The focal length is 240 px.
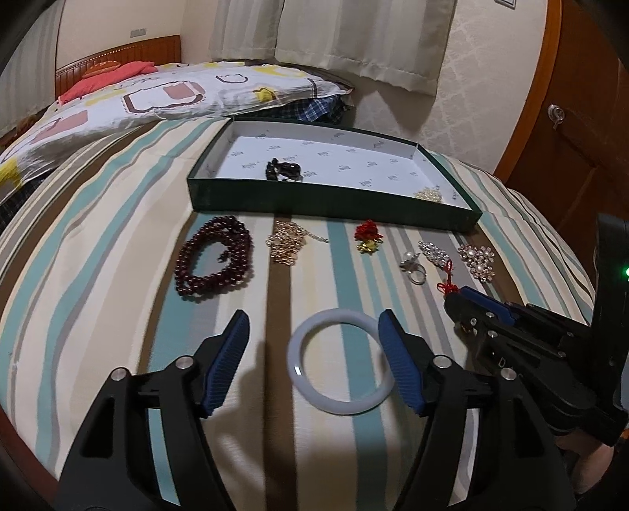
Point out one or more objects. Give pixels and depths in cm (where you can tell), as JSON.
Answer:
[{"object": "white jade bangle", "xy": [338, 400]}, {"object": "dark red bead necklace", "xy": [214, 255]}, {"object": "quilt", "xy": [137, 98], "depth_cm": 45.6}, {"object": "green tray", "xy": [298, 201], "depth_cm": 21.8}, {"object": "gold chain", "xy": [286, 241]}, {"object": "red-gold charm", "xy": [368, 238], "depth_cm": 21.7}]

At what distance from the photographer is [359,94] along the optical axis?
92.0 centimetres

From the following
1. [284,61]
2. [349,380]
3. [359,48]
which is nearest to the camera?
[349,380]

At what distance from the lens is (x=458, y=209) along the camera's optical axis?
0.237 meters

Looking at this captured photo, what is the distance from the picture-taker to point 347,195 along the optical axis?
217 mm

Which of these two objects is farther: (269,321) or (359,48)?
(359,48)

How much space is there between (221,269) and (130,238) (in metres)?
0.107

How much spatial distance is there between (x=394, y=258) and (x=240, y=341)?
0.158 m

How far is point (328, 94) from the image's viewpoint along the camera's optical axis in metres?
0.848

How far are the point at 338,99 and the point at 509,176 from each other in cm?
77.9

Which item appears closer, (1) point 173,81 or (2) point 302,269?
(2) point 302,269

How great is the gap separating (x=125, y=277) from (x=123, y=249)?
34 millimetres

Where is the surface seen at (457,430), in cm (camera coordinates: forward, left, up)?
(4.3, -3.8, -4.7)

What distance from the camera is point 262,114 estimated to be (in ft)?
2.359

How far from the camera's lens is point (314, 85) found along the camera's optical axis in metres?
0.802

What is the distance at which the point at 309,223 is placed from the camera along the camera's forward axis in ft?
0.737

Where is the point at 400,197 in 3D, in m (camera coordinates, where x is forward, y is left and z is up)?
(0.222, -0.082, 0.054)

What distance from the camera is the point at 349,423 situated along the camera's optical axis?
0.111 meters
